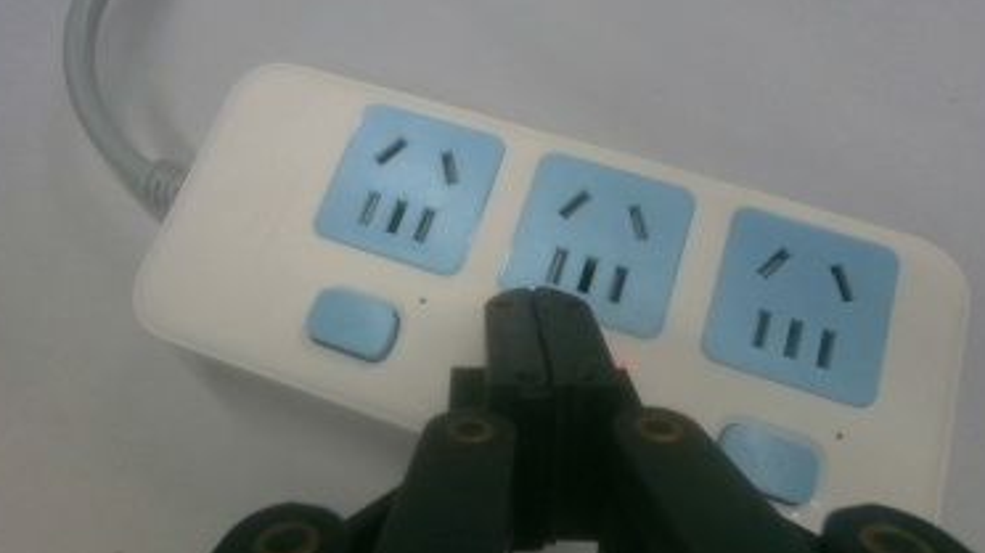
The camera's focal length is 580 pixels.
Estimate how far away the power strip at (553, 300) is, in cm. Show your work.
Real span ≈ 16.4 cm
Opposite edges: (177, 198), (951, 409)
Apparent span = √((951 − 177)² + (409 − 198)²) = 802 px
Depth = focal length × real span ÷ apparent span = 580 × 16.4 ÷ 802 = 11.9 cm
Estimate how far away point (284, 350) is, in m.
0.12
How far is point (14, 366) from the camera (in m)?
0.15
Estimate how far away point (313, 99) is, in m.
0.13
